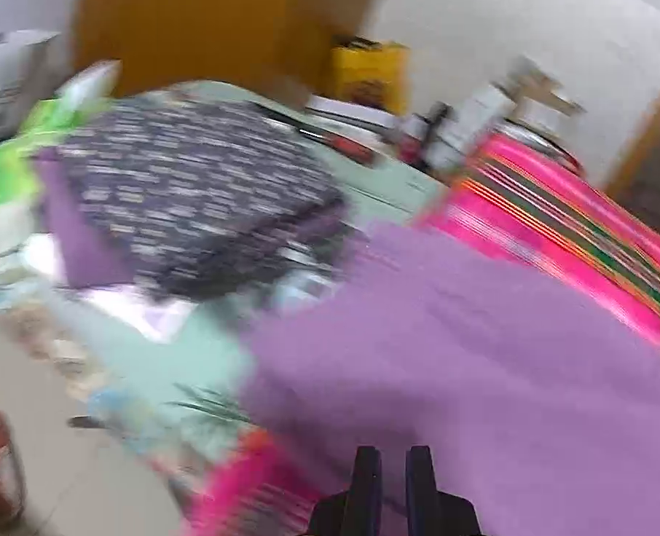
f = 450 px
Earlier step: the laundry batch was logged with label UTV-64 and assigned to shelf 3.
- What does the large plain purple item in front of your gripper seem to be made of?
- It seems to be made of soft woven or knitted fabric.
- how about the pink striped blanket at column 656, row 259, is it farther than 100 cm from the camera
Write 1 for yes and 0 for no.
- 0
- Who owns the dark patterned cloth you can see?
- Can't tell from the photo.
- Which is the more faraway one, the spot at column 368, row 398 or the dark patterned folded garment at column 197, row 194?
- The dark patterned folded garment at column 197, row 194
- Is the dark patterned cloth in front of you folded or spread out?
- It is folded into a thick bundle.
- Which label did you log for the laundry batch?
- UTV-64
